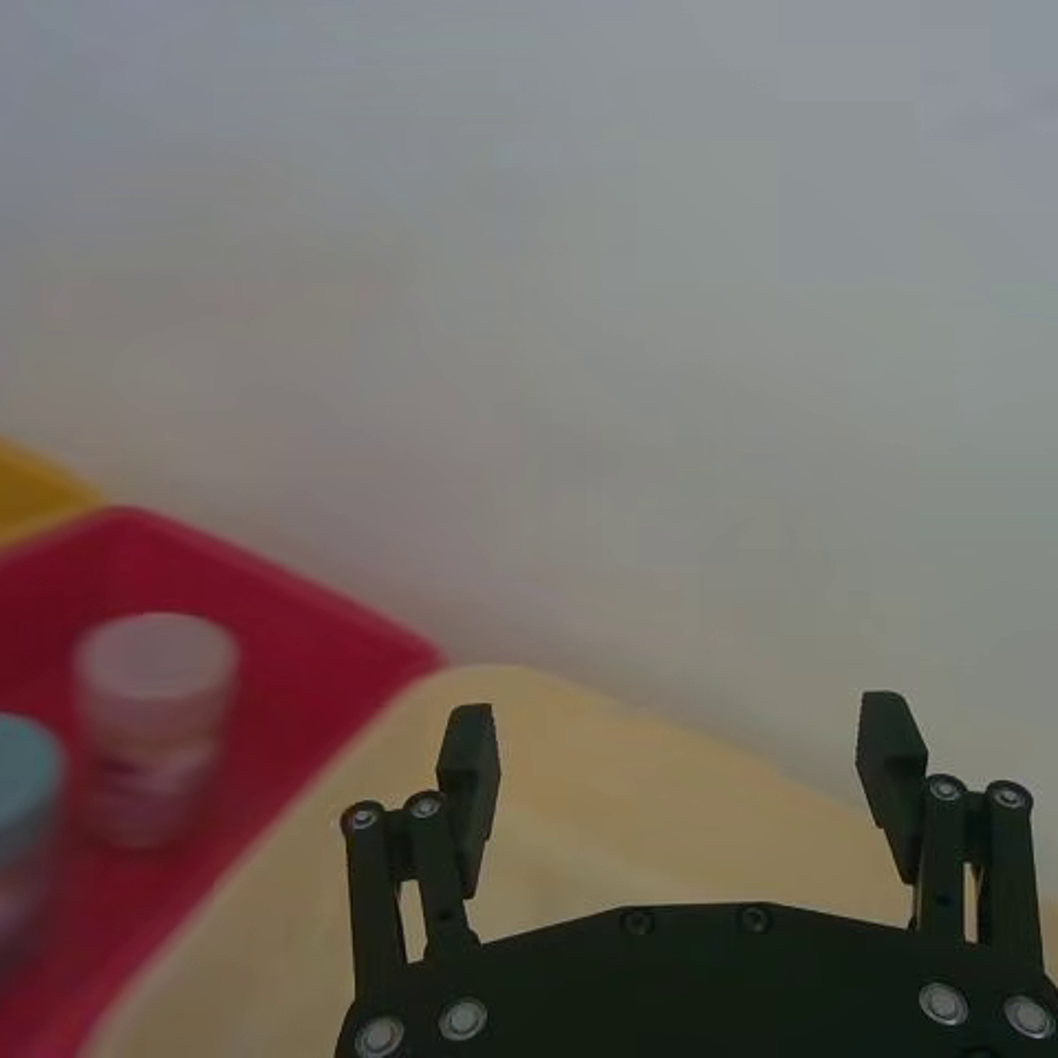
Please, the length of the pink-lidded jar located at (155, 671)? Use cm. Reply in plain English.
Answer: The span of the pink-lidded jar located at (155, 671) along its longest direction is 8.9 centimeters.
